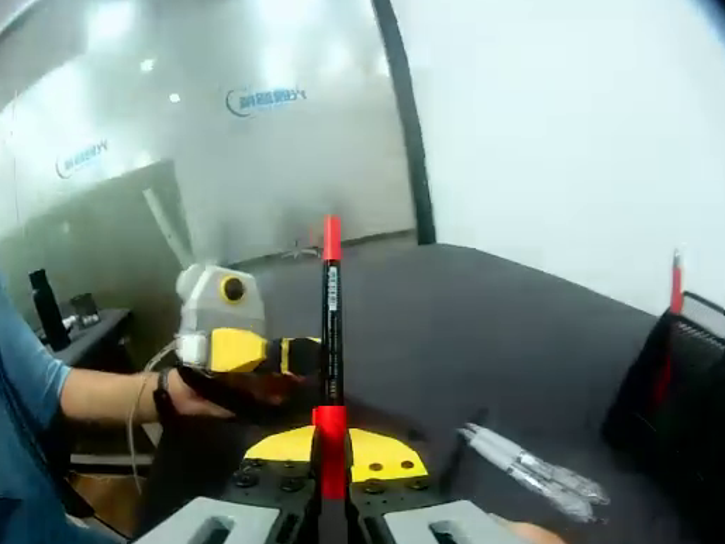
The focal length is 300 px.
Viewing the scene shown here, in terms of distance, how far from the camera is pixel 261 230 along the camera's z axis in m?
0.839

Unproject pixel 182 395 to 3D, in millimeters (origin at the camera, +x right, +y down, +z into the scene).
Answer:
(-181, 123, 244)

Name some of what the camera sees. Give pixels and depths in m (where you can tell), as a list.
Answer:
- black table (482, 322): 0.390 m
- black mesh holder (711, 378)
- red pen (675, 283)

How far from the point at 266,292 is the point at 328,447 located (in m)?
0.602

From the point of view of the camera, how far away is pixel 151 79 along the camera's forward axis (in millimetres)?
604

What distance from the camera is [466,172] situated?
0.729 m

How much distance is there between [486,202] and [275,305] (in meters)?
0.551

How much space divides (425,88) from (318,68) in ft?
1.082

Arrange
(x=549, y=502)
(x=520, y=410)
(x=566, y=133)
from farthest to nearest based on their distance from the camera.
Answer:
(x=566, y=133) > (x=520, y=410) > (x=549, y=502)

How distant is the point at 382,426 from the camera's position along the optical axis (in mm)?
234

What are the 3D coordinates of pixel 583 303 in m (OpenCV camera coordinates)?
(0.359, 0.043, 0.385)

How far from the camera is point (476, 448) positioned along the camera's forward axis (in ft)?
0.623

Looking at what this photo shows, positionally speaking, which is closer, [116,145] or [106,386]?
[106,386]

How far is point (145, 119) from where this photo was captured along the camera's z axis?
63.7 centimetres

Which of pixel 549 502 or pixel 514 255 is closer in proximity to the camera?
pixel 549 502

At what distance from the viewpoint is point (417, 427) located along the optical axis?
0.742ft

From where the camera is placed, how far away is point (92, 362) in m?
0.485

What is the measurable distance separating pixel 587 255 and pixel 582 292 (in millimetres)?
71
